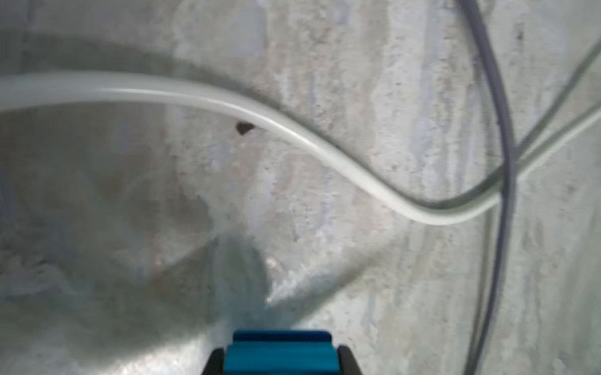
Question: Along the viewing direction, how far away is the spot at pixel (575, 196)? (Unit: centimetres) Return JSON.
Answer: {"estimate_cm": 20.3}

Question: Along the viewing direction, how far away is the spot at pixel (327, 255)? (Unit: centimetres) Return JSON.
Answer: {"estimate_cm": 12.6}

Question: Along the viewing direction, how far away is the spot at pixel (87, 117)? (Unit: centimetres) Return JSON.
Answer: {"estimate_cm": 8.0}

Question: Along the viewing direction, how far away is the spot at pixel (581, 175)? (Unit: centimetres) Return JSON.
Answer: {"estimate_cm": 20.1}

Question: Along the viewing direction, how far away is the spot at pixel (142, 32)? (Unit: centimetres) Return JSON.
Answer: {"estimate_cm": 8.2}

